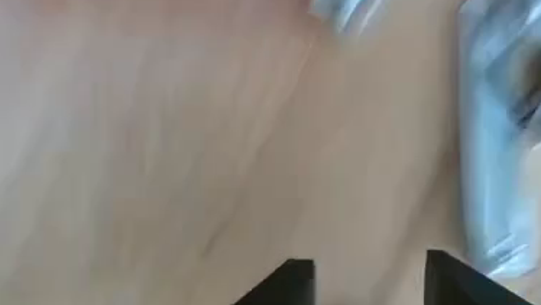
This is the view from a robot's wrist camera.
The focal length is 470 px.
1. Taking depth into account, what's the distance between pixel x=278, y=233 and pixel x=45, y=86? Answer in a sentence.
I get 6.4 cm.
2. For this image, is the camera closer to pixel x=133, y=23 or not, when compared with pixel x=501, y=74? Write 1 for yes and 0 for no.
1
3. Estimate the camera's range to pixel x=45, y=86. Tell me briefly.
11.1 cm.
